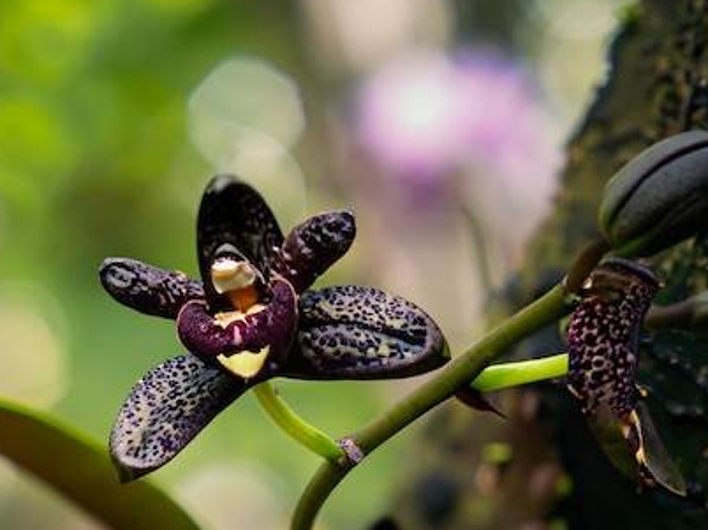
> What's the physical length of the speckled petal at 617,372?
Around 25 millimetres long.
> From the camera, how far is the green stem at 390,430?
That's 184 millimetres.
> Depth to the flower bud at 680,187, please.
Close to 164 millimetres.
> Estimate the true distance between the speckled petal at 617,372 and the flower bud at 680,187.
roughly 22 millimetres
